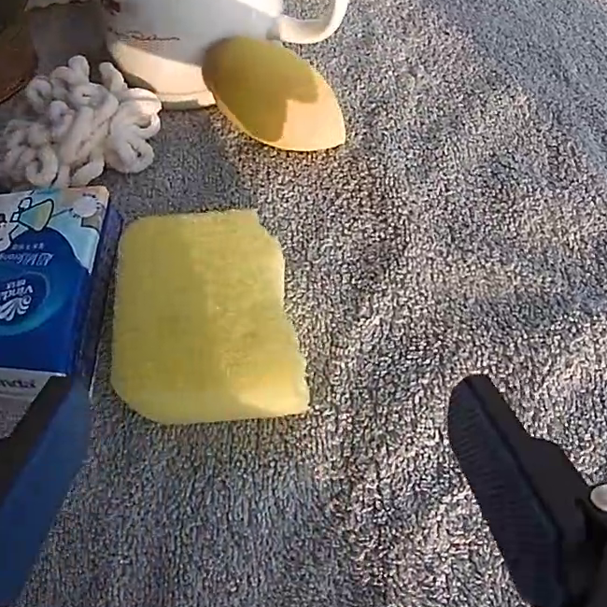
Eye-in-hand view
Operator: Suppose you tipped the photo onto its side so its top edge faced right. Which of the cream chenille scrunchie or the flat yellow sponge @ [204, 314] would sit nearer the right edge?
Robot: the cream chenille scrunchie
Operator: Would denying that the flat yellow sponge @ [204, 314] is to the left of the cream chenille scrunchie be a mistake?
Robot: no
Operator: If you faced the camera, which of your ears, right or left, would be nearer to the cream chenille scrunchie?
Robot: right
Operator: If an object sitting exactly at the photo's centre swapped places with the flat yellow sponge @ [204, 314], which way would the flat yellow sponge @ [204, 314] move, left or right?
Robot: right
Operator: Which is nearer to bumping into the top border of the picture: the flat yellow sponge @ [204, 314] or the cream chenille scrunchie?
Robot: the cream chenille scrunchie
